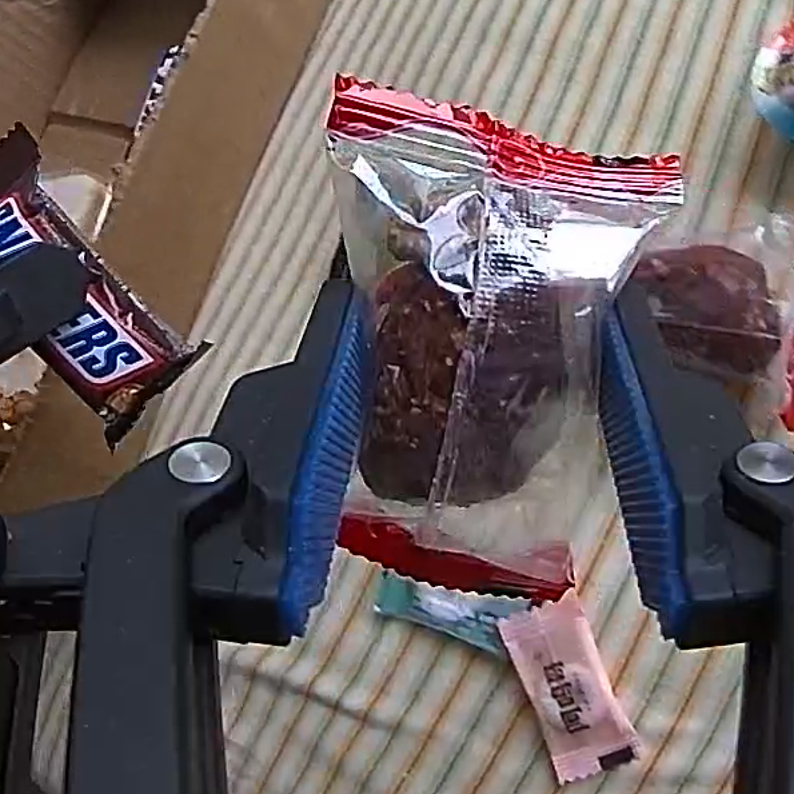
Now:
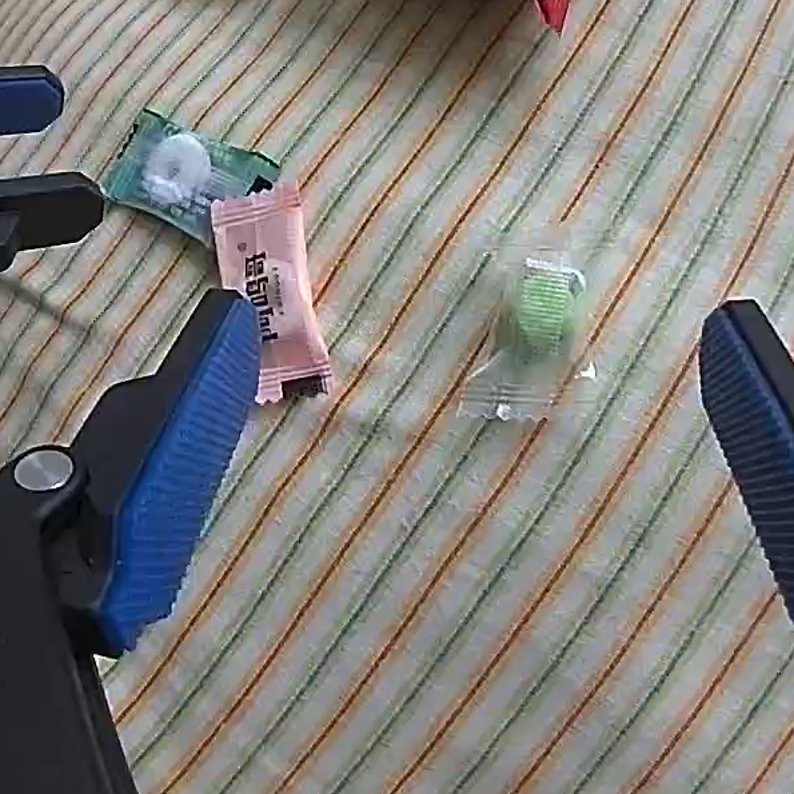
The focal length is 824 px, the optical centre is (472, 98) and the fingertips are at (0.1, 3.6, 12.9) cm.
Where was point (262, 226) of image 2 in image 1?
[551, 636]
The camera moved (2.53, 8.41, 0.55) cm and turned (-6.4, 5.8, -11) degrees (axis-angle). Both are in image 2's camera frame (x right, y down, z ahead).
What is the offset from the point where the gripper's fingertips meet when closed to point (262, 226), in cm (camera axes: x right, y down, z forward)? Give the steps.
In image 1: (551, 636)
Lens distortion: too large to triangulate
Depth ≈ 17.7 cm
Right of the camera ≈ -4.7 cm
Down from the camera ≈ 2.8 cm
From the fingertips = (right, down, depth) − fingertips = (-4.7, 2.8, 17.7) − (0.1, 3.6, 12.9) = (-4.8, -0.8, 4.8) cm
Would closing now pinch that exact spot? no
